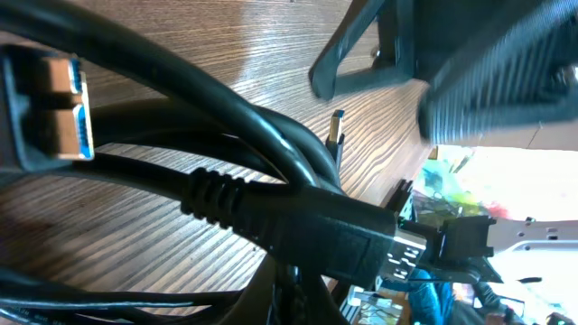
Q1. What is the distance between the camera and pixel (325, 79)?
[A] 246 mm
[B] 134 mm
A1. [B] 134 mm

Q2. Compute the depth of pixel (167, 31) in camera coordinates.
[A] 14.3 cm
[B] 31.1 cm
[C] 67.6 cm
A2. [A] 14.3 cm

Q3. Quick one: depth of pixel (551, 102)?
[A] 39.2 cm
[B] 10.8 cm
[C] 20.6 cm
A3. [B] 10.8 cm

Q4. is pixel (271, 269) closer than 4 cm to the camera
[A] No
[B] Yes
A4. [A] No

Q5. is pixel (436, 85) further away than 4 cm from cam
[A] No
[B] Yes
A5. [B] Yes

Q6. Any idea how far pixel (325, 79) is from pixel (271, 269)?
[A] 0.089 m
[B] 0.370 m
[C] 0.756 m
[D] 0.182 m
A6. [A] 0.089 m

